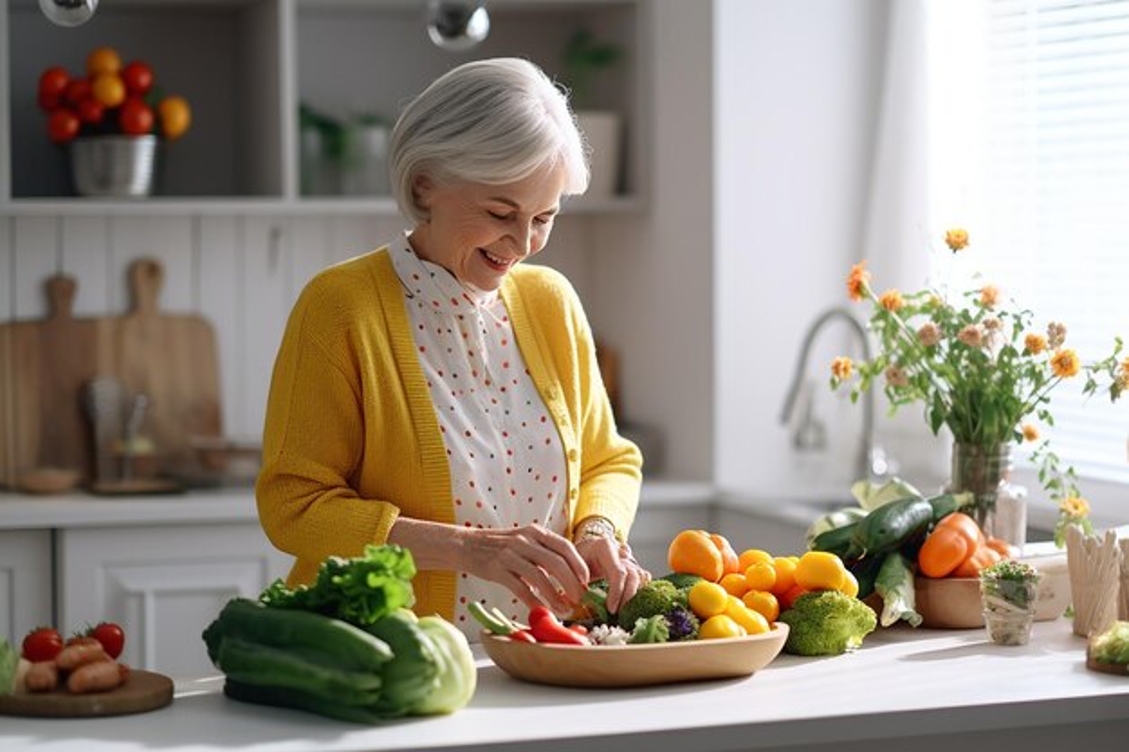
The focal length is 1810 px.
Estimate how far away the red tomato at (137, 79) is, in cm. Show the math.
Endpoints: (137, 60), (138, 94)
Actual span ~ 7.5 cm
Span in the image = sqrt((138 - 137)**2 + (94 - 60)**2) = 34 px
Depth = focal length * actual span / span in the image = 1810 * 7.5 / 34 = 399.3 cm
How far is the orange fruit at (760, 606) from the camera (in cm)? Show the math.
Endpoints: (746, 592), (779, 616)
Actual span ~ 5.1 cm
Span in the image = sqrt((779 - 746)**2 + (616 - 592)**2) = 41 px
Depth = focal length * actual span / span in the image = 1810 * 5.1 / 41 = 225.1 cm
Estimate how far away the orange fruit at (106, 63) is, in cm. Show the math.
Endpoints: (86, 61), (122, 61)
Actual span ~ 7.9 cm
Span in the image = 122 - 86 = 36 px
Depth = focal length * actual span / span in the image = 1810 * 7.9 / 36 = 397.2 cm
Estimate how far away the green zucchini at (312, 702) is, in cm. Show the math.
Endpoints: (223, 688), (384, 718)
Actual span ~ 17.6 cm
Span in the image = sqrt((384 - 223)**2 + (718 - 688)**2) = 164 px
Depth = focal length * actual span / span in the image = 1810 * 17.6 / 164 = 194.2 cm
